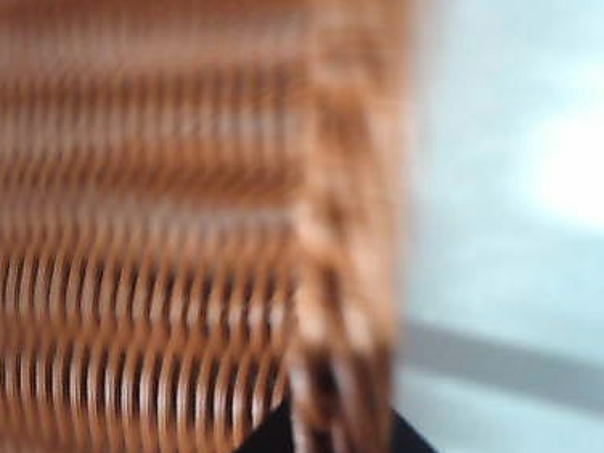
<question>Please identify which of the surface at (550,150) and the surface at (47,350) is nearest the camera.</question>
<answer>The closer one is the surface at (550,150).</answer>
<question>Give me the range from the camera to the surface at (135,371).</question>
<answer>0.180 m from the camera.</answer>
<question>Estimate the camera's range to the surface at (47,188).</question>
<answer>The camera is 0.201 m from the surface at (47,188).</answer>
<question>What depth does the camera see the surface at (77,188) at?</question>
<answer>Looks like 0.196 m.</answer>
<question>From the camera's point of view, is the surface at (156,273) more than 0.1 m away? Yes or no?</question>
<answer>yes</answer>
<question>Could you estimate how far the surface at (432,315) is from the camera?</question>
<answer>About 0.167 m from the camera.</answer>
